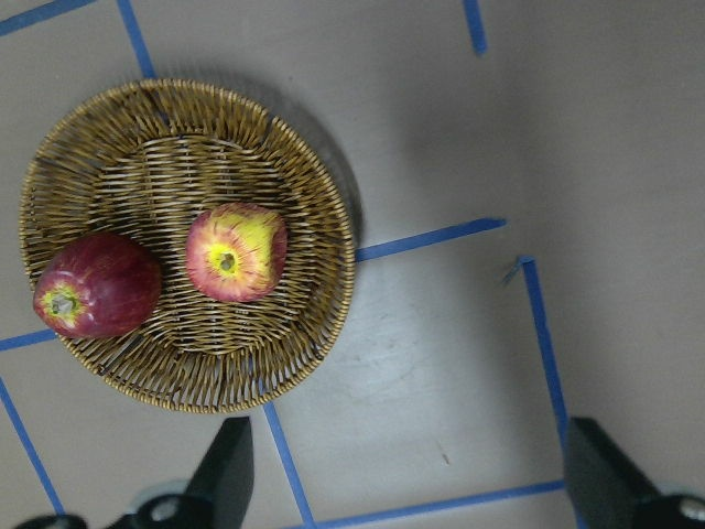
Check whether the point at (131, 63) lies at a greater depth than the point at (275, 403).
No.

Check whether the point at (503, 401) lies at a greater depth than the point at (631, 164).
Yes.

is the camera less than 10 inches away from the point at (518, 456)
No.

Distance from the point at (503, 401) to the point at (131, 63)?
15.4 inches.

